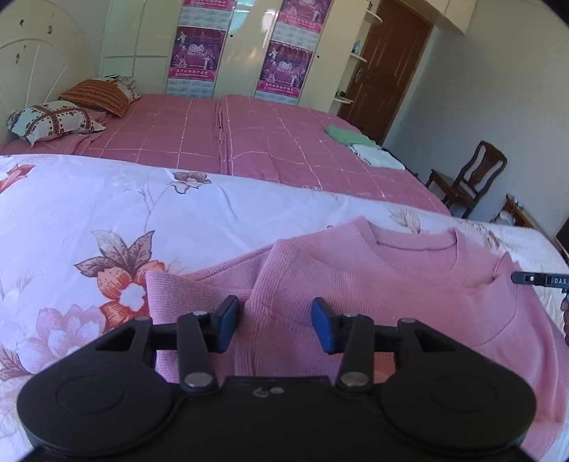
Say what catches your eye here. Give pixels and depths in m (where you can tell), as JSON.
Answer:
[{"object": "wooden chair", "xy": [466, 178], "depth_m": 2.093}, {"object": "pink checked bed", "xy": [249, 142], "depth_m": 0.952}, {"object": "pink knit sweater", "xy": [373, 281]}, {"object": "brown door", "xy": [388, 68], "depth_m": 2.359}, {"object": "white floral sheet", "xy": [107, 220], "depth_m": 0.169}]

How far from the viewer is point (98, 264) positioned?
0.473 ft

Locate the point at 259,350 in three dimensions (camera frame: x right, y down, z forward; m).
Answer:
(-0.009, 0.056, 0.128)

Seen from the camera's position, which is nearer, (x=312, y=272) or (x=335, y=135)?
(x=312, y=272)

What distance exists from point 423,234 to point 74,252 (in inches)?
13.65

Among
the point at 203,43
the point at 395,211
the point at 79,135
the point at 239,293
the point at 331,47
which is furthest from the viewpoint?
the point at 331,47

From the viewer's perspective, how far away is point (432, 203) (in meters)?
1.03

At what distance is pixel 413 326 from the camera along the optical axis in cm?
8.8

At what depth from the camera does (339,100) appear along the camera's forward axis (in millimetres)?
2283

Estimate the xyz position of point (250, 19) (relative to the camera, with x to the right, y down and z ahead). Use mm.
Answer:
(-207, -1694, 1481)

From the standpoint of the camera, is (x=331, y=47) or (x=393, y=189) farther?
(x=331, y=47)

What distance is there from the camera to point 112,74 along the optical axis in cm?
144.8

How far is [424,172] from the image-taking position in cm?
265.3

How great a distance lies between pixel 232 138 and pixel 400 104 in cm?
278.8

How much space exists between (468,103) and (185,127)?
8.802 feet

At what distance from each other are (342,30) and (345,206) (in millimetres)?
2278

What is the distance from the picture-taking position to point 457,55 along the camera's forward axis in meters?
1.85

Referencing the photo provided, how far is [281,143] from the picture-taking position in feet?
3.34
